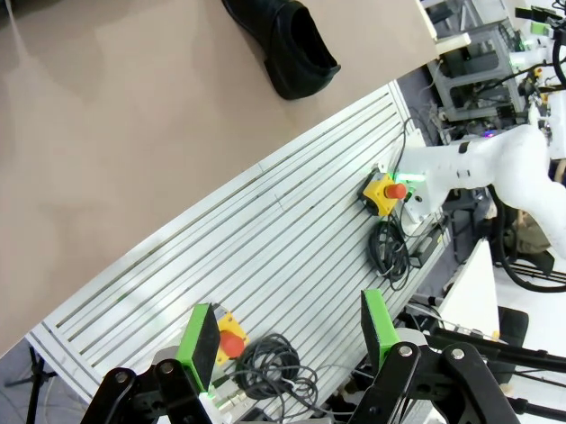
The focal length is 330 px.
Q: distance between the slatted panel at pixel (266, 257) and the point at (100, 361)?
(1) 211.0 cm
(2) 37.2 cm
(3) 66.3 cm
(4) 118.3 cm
(2)
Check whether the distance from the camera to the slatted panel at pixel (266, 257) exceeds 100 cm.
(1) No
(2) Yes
(1)
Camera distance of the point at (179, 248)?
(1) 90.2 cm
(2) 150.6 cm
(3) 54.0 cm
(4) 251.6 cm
(3)
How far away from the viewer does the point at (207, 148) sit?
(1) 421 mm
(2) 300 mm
(1)
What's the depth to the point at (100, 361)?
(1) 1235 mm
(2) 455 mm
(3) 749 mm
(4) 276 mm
(2)
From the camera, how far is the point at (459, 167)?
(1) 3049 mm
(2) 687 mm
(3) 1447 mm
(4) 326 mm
(2)
